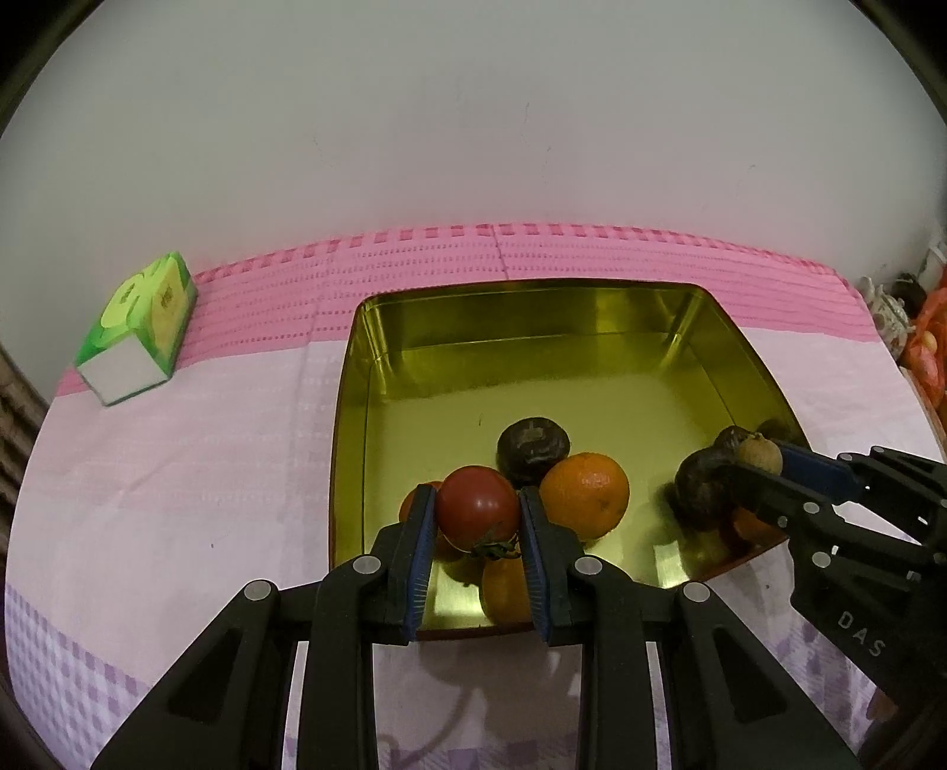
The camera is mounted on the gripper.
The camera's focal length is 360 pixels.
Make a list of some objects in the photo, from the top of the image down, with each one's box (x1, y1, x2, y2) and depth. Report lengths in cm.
- gold metal tray: [330, 279, 807, 636]; 22.4 cm
- orange fruit: [539, 452, 629, 541]; 14.0 cm
- orange fruit: [481, 558, 532, 624]; 12.2 cm

